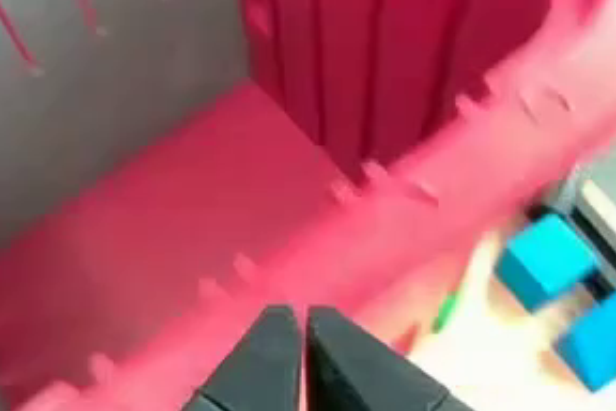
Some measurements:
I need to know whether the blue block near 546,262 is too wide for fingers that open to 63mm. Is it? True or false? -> False
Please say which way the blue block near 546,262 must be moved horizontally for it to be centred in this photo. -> left
